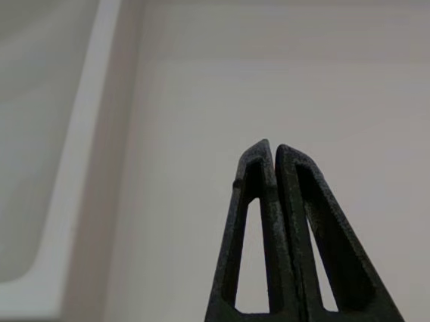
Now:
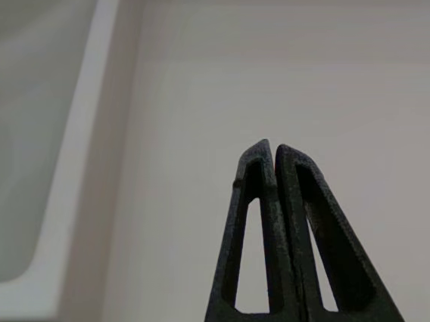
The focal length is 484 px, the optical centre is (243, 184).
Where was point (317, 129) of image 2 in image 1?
[318, 129]
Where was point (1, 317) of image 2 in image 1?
[4, 317]
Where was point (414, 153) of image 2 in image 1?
[415, 154]
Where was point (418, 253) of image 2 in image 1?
[419, 253]
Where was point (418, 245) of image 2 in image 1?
[419, 245]
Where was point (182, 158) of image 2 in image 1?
[183, 158]
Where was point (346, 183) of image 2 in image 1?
[347, 183]
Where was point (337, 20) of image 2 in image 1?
[338, 20]
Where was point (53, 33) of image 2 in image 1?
[54, 33]
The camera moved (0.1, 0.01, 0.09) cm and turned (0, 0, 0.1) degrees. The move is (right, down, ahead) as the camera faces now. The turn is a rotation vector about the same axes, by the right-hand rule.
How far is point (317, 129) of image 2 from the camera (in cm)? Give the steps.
In image 1: (318, 129)
Lens distortion: small
Without the rotation = (318, 129) rotated by (0, 0, -0.1) degrees = (318, 129)
Parallax in x = 318 - 317 = 1 px, too small to triangulate
Depth: about 33.6 cm
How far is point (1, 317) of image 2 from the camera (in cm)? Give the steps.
In image 1: (4, 317)
Lens distortion: small
Without the rotation = (4, 317) rotated by (0, 0, -0.1) degrees = (4, 317)
Parallax in x = 4 - 1 = 3 px, too small to triangulate
Depth: about 19.8 cm
